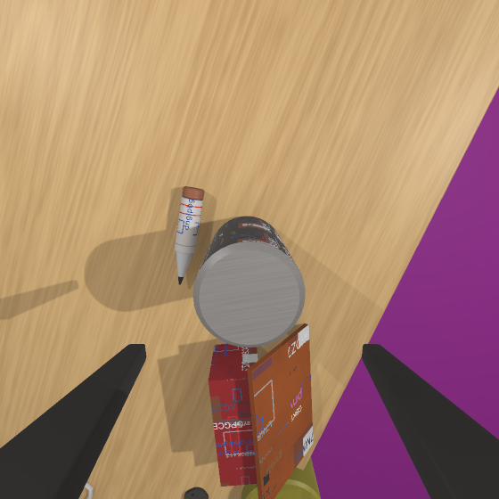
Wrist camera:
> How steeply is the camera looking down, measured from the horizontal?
~77°.
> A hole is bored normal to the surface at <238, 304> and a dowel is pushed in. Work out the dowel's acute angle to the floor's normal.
~0°.
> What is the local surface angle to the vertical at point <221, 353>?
~0°.
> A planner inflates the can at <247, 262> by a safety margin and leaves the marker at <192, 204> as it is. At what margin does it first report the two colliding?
~1.3 cm.
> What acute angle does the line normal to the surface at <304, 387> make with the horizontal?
~40°.
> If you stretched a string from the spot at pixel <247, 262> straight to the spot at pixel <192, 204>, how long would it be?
~11.5 cm.
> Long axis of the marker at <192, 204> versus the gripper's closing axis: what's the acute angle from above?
~79°.
